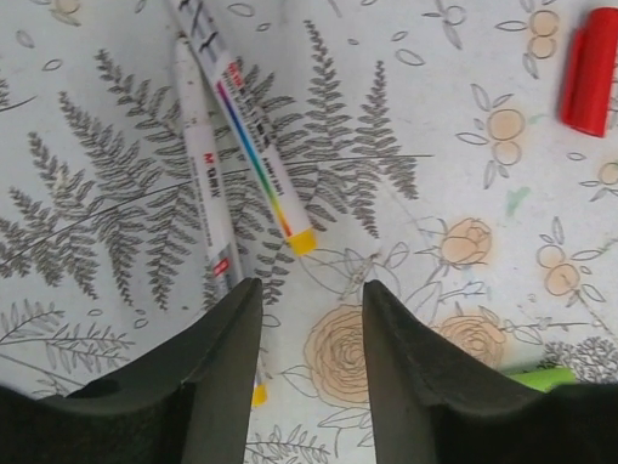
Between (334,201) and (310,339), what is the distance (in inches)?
2.04

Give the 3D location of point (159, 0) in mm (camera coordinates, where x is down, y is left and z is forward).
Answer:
(-78, 51, 176)

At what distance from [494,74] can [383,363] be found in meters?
0.122

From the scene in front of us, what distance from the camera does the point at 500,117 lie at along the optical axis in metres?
0.182

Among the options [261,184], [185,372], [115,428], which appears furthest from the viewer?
[261,184]

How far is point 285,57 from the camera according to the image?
17.9 centimetres

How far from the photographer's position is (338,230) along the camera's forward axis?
18.8 cm

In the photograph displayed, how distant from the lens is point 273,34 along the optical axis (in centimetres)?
17.8

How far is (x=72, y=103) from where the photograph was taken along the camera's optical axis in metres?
0.181

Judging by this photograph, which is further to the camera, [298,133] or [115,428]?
[298,133]

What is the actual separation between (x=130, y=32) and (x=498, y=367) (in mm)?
179

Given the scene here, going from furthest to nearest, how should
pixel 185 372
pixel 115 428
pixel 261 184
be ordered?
1. pixel 261 184
2. pixel 185 372
3. pixel 115 428

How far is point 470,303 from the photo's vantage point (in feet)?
0.629

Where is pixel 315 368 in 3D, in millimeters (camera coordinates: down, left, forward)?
(51, -2, 195)

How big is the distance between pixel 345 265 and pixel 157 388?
11.9cm

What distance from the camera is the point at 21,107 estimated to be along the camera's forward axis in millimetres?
181

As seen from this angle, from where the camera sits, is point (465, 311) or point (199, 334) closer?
point (199, 334)

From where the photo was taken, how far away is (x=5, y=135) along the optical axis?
0.183 meters

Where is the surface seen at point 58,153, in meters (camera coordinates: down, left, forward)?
(-0.027, 0.087, 0.184)

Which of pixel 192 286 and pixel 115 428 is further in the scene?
pixel 192 286

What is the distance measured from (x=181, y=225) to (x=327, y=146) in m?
0.059

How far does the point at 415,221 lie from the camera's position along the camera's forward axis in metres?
0.187

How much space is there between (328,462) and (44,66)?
176mm
